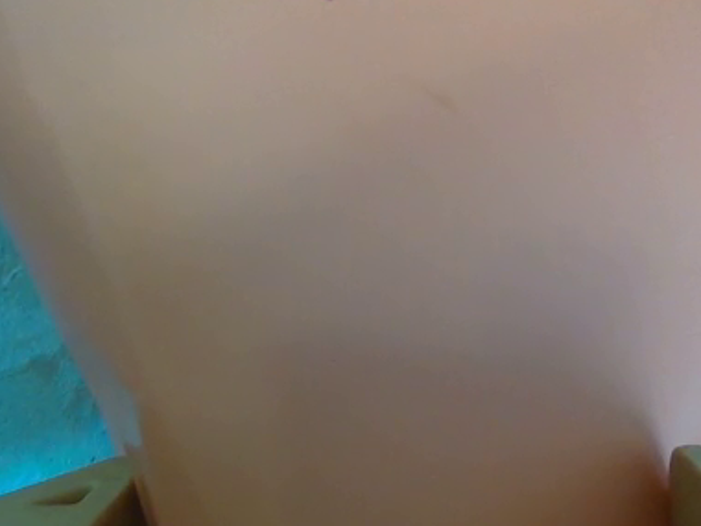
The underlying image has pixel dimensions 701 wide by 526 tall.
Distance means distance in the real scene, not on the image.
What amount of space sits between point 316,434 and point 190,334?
0.058 ft

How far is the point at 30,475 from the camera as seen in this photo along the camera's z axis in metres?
0.12

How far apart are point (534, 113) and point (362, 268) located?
0.101ft

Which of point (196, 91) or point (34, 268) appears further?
point (34, 268)

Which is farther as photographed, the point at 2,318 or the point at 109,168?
the point at 2,318

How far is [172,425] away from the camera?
0.256ft

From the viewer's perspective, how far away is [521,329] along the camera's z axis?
0.09 m

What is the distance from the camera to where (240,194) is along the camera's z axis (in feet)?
0.26

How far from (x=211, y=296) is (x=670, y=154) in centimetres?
6.7

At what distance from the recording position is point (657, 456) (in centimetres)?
9.7

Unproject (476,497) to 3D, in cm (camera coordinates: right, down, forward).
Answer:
(1.5, 2.8, 8.7)

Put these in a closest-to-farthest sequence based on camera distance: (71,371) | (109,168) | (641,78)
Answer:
(109,168), (641,78), (71,371)

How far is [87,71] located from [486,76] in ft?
0.15

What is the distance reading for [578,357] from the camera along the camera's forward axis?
9.2 centimetres

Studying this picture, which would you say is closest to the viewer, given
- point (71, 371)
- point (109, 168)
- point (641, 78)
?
point (109, 168)

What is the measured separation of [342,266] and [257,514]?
2.8 centimetres

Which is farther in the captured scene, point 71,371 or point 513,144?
point 71,371

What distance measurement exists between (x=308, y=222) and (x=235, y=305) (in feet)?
0.04

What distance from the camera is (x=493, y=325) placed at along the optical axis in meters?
0.09

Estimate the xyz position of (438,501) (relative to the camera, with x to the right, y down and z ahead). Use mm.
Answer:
(10, 28, 85)

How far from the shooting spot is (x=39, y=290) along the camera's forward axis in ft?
0.38

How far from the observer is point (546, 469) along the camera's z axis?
0.294 feet

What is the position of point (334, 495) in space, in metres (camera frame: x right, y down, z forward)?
(-0.002, 0.026, 0.082)
